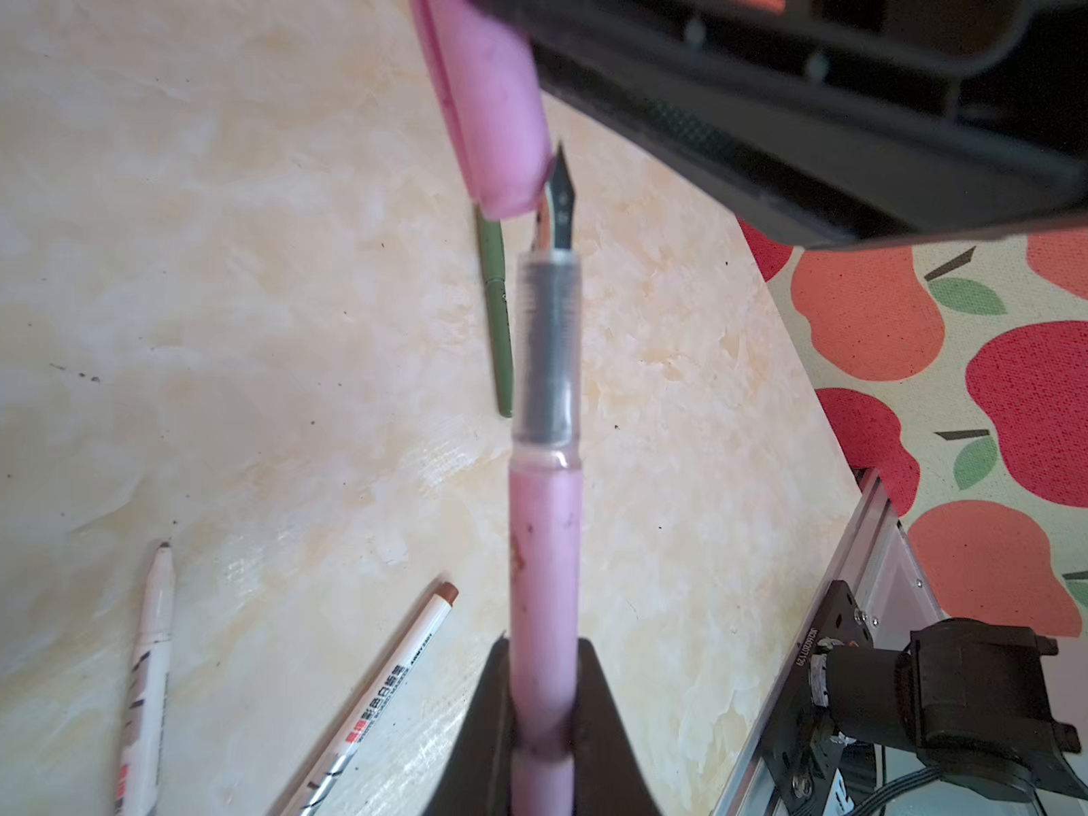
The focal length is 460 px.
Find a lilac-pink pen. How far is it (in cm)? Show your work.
Position in the image: (547, 395)
Edges: (509, 481), (582, 481)
Apparent size = 582 - 509 = 73 px
True size ≈ 1.1 cm
Depth = focal length * true size / apparent size = 460 * 1.1 / 73 = 6.9 cm
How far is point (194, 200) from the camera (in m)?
0.21
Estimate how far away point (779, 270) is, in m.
0.59
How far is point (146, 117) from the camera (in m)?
0.20
